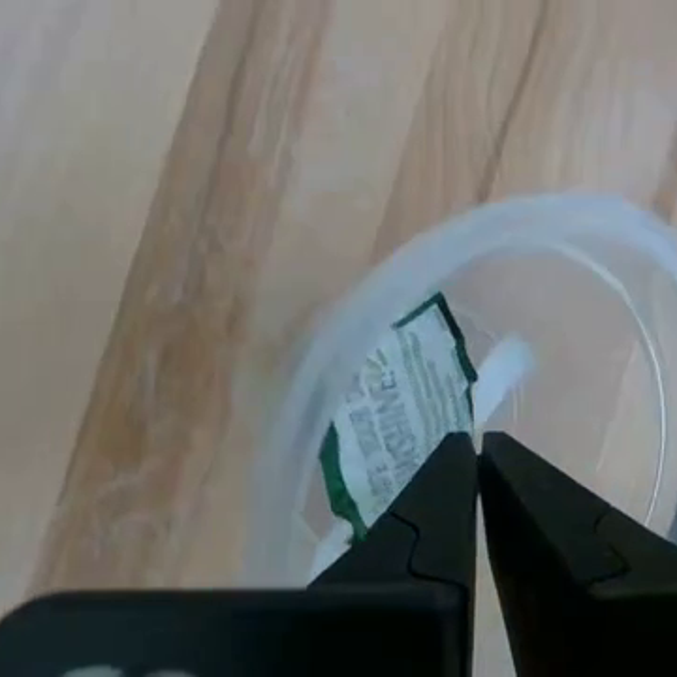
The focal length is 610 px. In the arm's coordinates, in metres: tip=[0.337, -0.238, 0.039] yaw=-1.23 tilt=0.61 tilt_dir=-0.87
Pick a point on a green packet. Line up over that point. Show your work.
Green packet: pixel (395, 414)
Going straight down, the gripper lands at: (393, 417)
Gap right in the picture ≈ 0.000 m
Gap up in the picture ≈ 0.001 m
Picture right, in the arm's axes = (cos(yaw), sin(yaw)) = (cos(-1.23), sin(-1.23)) = (0.334, -0.942)
Picture up, in the arm's axes = (-sin(yaw), cos(yaw)) = (0.942, 0.334)
Move = gap right × picture right + gap up × picture up = 0.000 × (0.334, -0.942) + 0.001 × (0.942, 0.334) = (0.001, 0.000) m
Goal = tip + move = (0.337, -0.238) + (0.001, 0.000) = (0.338, -0.238) m
Length of the move = √(0.001² + 0.000²) = 0.001 m
Lined up already (within 0.02 m)? 0.001 < 0.02, so yes
